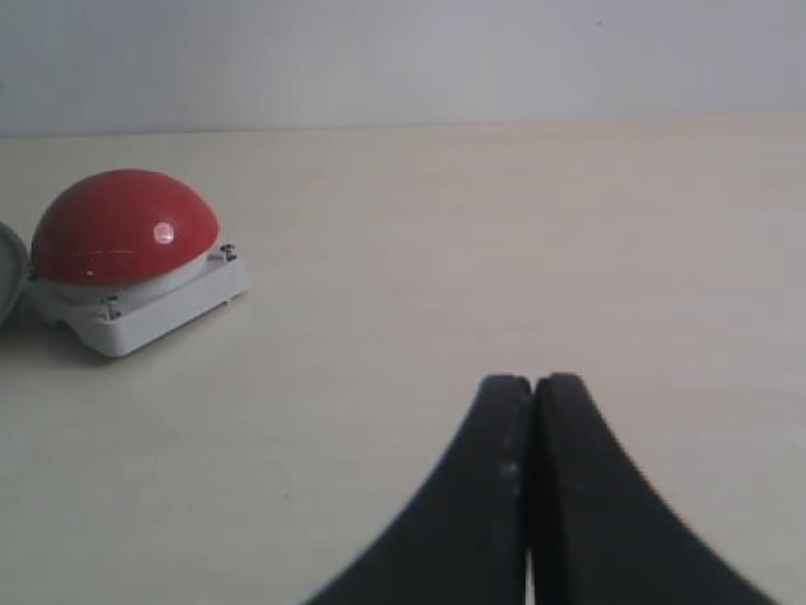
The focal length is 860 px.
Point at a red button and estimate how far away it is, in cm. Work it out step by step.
Position in the image: (120, 227)
Edge pixels: (82, 179), (164, 335)
Size in the image = sqrt((164 - 82)**2 + (335 - 179)**2) = 176 px
Real size ~ 9.4 cm
Distance = focal length * real size / size in the image = 860 * 9.4 / 176 = 45.9 cm
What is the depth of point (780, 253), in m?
0.523
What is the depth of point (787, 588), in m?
0.322
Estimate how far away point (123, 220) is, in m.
0.441
